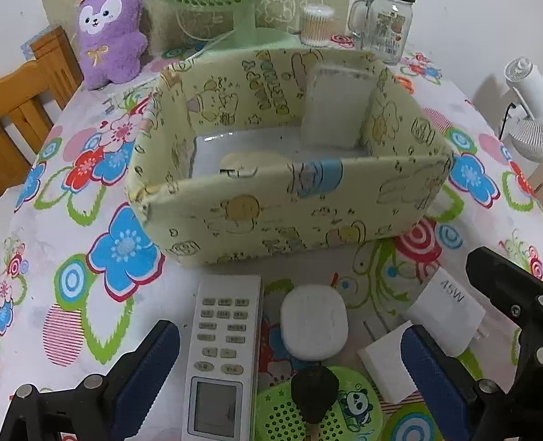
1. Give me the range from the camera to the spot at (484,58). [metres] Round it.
0.50
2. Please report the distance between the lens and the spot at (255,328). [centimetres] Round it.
17
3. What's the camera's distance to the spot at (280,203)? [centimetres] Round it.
15
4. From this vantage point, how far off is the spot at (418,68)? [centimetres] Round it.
41
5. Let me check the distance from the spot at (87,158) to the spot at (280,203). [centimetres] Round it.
29
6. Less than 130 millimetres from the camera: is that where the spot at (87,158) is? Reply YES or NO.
NO
